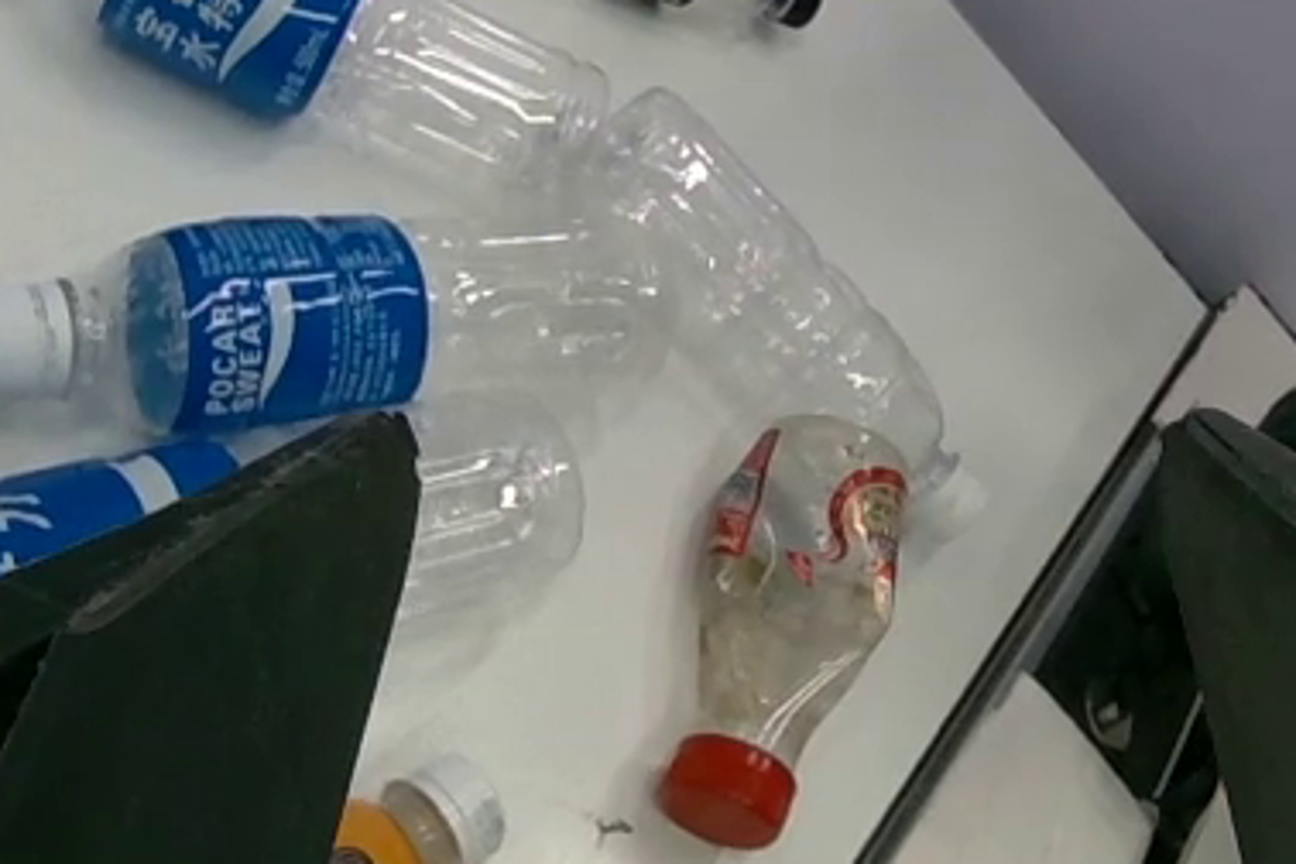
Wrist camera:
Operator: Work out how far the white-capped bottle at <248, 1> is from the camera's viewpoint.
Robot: 16.5 in
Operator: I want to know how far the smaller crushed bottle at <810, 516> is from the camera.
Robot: 18.7 in
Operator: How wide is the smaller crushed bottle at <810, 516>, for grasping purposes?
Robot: 2.3 in
